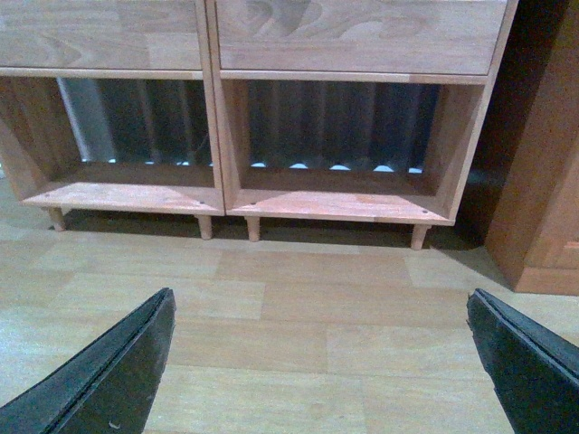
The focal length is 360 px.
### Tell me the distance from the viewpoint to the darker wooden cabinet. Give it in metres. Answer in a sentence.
Along the camera's viewing axis, the darker wooden cabinet is 0.753m out.

